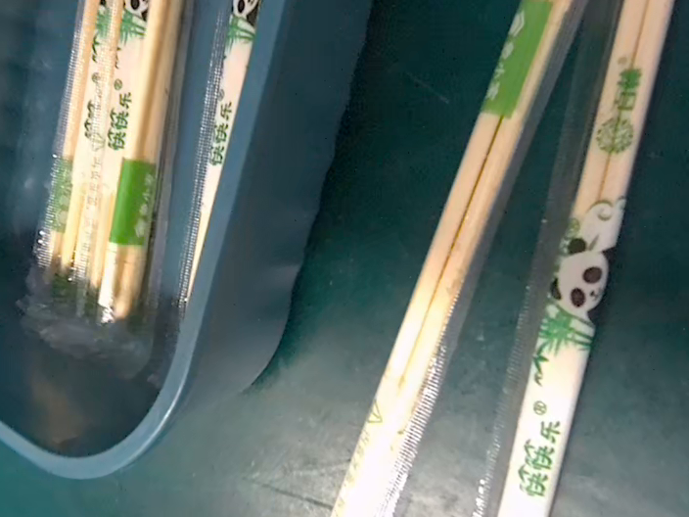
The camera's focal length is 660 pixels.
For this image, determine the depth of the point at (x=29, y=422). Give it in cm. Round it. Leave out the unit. 18
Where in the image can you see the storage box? (x=269, y=145)
